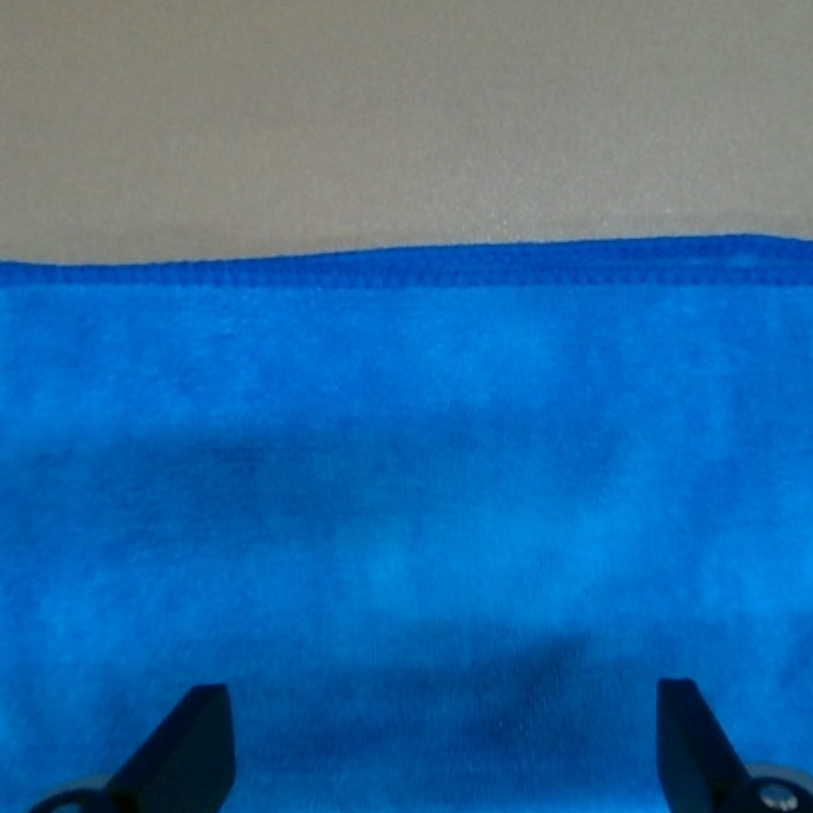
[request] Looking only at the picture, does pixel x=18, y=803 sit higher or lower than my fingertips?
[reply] Lower
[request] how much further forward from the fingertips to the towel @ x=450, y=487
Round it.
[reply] About 1 inch
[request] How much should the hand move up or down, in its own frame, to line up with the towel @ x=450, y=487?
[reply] Up by 4.3 cm
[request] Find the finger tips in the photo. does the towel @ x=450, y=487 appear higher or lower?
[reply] Higher
